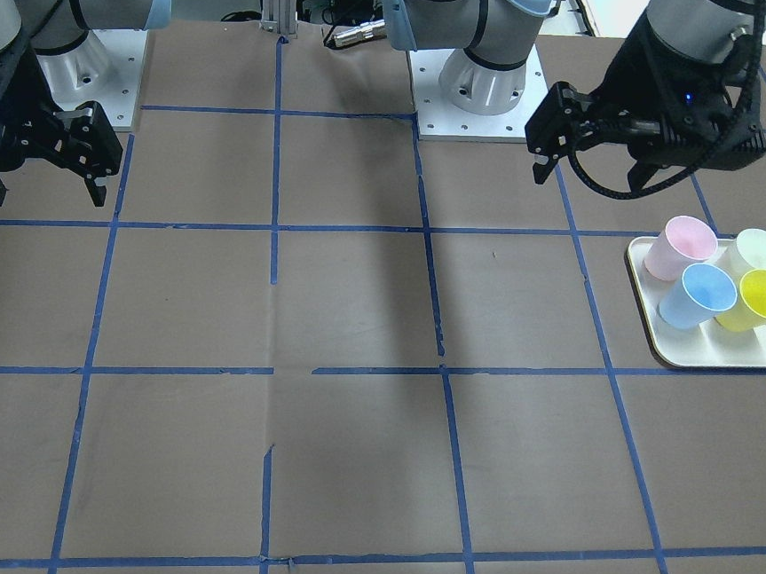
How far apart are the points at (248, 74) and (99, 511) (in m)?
0.78
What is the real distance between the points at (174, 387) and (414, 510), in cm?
35.1
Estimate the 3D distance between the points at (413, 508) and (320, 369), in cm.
21.7
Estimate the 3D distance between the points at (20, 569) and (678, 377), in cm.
88.8
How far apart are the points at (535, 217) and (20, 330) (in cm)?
80.0
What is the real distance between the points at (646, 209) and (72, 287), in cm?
91.9
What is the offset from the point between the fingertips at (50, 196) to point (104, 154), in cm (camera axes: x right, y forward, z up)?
7.1, -6.2, 2.6
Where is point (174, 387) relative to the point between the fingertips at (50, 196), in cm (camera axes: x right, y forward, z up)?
5.0, 26.7, -22.2
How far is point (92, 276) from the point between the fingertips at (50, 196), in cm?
36.4
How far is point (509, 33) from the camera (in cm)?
96.1
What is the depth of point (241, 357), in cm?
86.1
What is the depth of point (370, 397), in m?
0.84
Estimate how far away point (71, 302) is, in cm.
89.4
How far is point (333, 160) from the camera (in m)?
1.04
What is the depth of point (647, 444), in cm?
82.8
